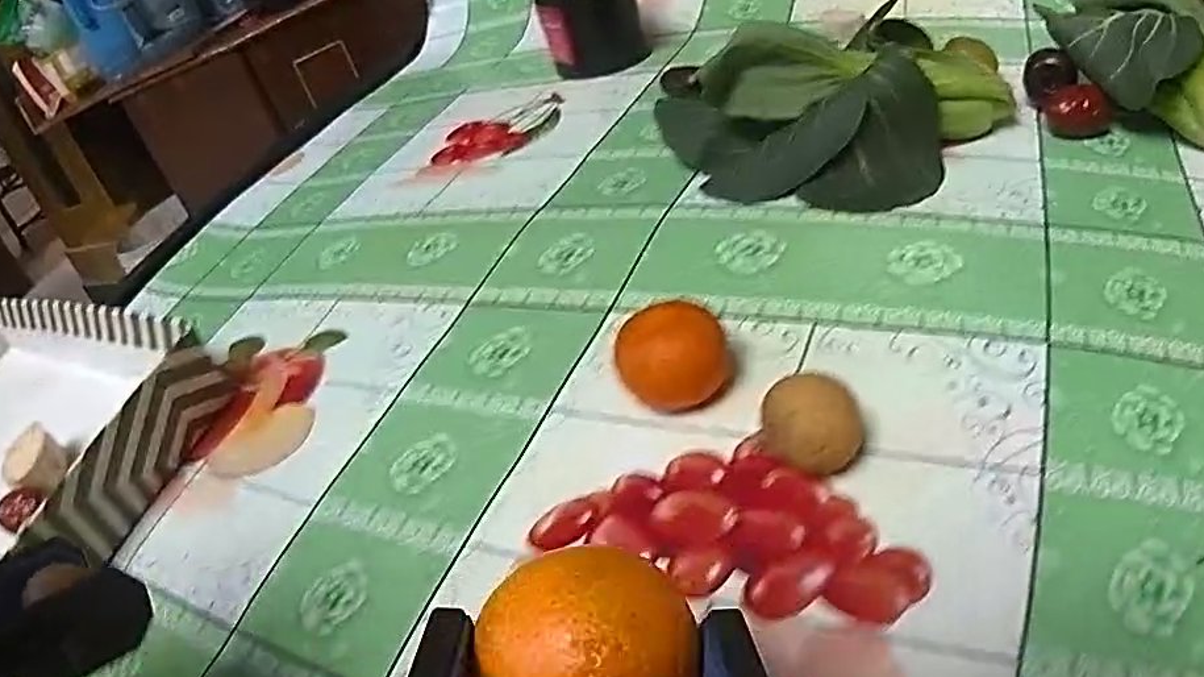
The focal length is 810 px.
Q: Scanning this photo from top to bottom, which of the orange @ column 582, row 636 or the tan round fruit @ column 809, row 411 do you reach last?
A: The orange.
Q: If the robot must leave behind whichever item appears nearer the top of the photo, which of the orange @ column 582, row 636 or the tan round fruit @ column 809, row 411 does it take?
A: The orange.
Q: If this were one lens of a stereo pair, which would show the smaller disparity between left and right images: the orange @ column 582, row 636 or the tan round fruit @ column 809, row 411?
A: The tan round fruit.
Q: If the tan round fruit @ column 809, row 411 and the orange @ column 582, row 636 traded places, would the orange @ column 582, row 636 end up to the left or right of the tan round fruit @ column 809, row 411?
A: Right.
Q: On the horizontal interval spanning the centers of the tan round fruit @ column 809, row 411 and the orange @ column 582, row 636, which end, right or left, is the tan round fruit @ column 809, row 411 at?
A: Right.
